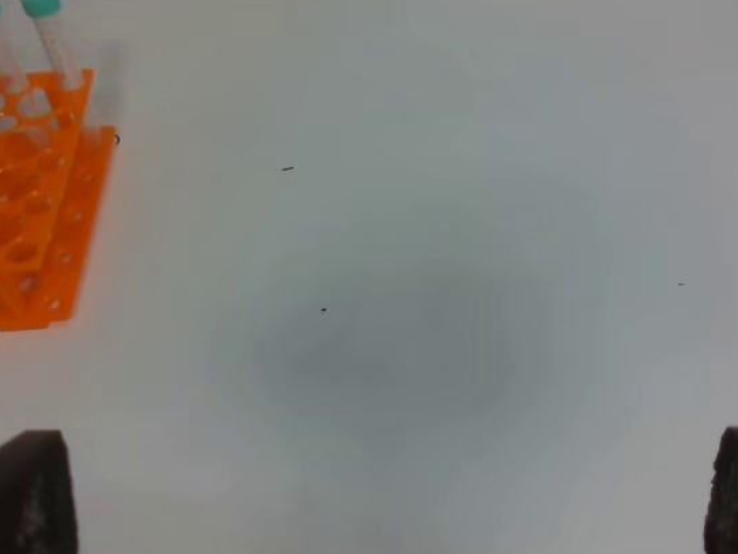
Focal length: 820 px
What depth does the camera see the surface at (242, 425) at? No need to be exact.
approx. 42 cm
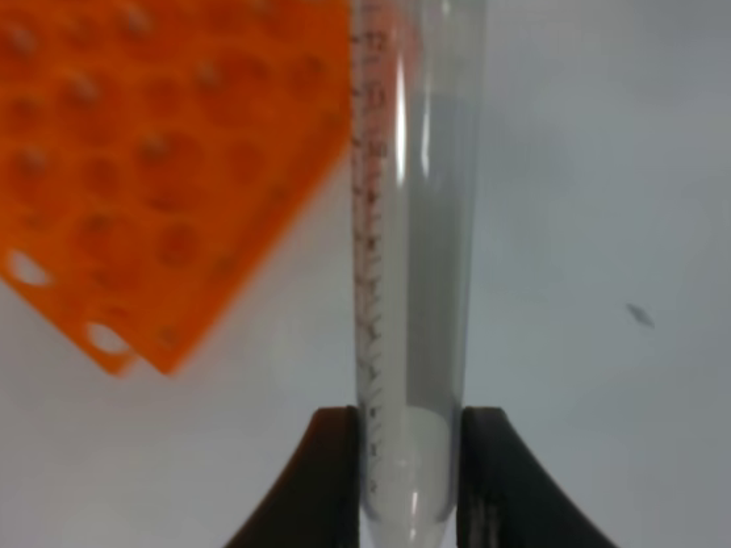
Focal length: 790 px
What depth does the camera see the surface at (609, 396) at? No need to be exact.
approx. 30 cm
